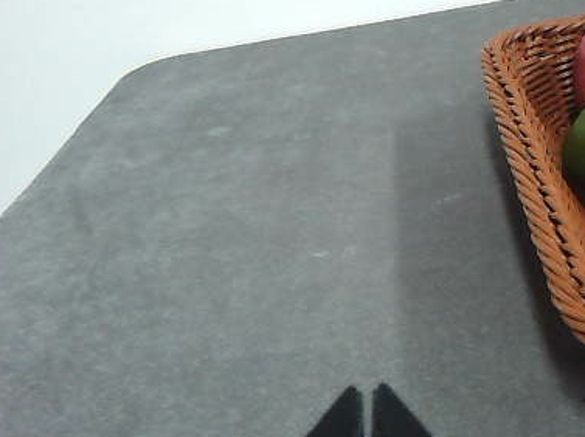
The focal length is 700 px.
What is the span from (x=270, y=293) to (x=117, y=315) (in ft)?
0.263

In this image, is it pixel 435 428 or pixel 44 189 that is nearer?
pixel 435 428

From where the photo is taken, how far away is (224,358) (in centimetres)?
32.1

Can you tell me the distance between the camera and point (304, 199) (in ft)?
1.411

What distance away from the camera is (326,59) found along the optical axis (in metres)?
0.647

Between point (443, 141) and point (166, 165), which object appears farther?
point (166, 165)

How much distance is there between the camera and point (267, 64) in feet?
2.210

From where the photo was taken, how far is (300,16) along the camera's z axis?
2.360 feet

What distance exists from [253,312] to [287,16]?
45.1 centimetres

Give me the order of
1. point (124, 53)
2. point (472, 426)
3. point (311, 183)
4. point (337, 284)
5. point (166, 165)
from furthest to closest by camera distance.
point (124, 53) → point (166, 165) → point (311, 183) → point (337, 284) → point (472, 426)

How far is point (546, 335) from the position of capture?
0.283 metres

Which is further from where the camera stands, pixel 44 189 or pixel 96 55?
pixel 96 55

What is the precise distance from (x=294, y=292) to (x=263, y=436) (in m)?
0.090

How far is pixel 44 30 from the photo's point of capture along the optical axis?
2.465ft

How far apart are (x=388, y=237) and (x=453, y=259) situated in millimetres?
43

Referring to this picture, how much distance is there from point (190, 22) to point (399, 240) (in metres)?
0.448

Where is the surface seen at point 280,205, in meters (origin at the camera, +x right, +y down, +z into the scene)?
(-0.007, -0.008, 0.431)

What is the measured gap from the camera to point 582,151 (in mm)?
310

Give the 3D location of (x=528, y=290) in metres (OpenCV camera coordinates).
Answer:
(0.107, 0.033, 0.310)

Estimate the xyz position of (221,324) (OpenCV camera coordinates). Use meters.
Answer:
(-0.034, 0.051, 0.343)

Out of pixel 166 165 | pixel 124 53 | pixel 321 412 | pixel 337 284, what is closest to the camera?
pixel 321 412

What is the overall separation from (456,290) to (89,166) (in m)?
0.327

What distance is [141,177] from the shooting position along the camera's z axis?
1.669 ft
